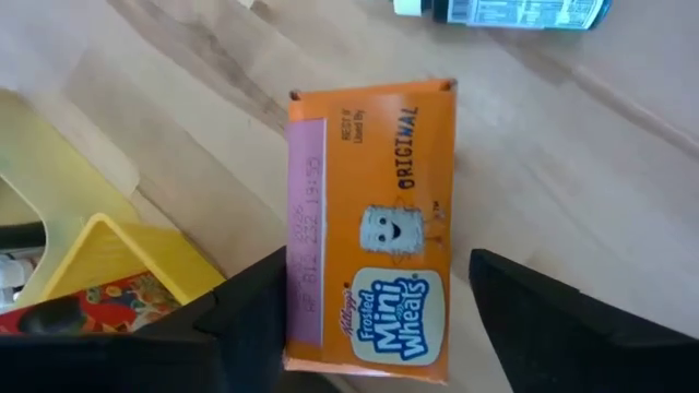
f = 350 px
[INFO] the yellow tray @ 115,251 z-depth: 0.21 metres
[INFO] more distant of pixel 542,37 / pixel 273,61: pixel 273,61
[INFO] camera range to the wooden table @ 569,164: 0.18 metres
[INFO] pixel 208,225 depth: 0.23 metres
